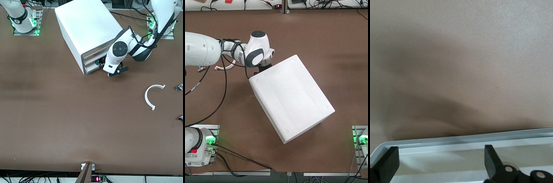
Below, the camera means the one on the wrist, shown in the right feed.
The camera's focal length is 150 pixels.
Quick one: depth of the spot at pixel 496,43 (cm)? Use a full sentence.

The spot at pixel 496,43 has a depth from the camera of 17.3 cm.

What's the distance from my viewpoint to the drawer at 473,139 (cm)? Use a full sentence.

From the lens, the drawer at 473,139 is about 20.8 cm away.

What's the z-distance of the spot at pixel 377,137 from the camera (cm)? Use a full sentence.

Looking through the camera, the spot at pixel 377,137 is about 22.8 cm away.

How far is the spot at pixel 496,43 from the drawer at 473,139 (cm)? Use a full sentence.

The Euclidean distance from the spot at pixel 496,43 to the drawer at 473,139 measures 12.9 cm.

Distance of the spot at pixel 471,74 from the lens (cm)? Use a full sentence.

The spot at pixel 471,74 appears at a camera distance of 18.7 cm.

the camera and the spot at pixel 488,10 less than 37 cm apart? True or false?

True

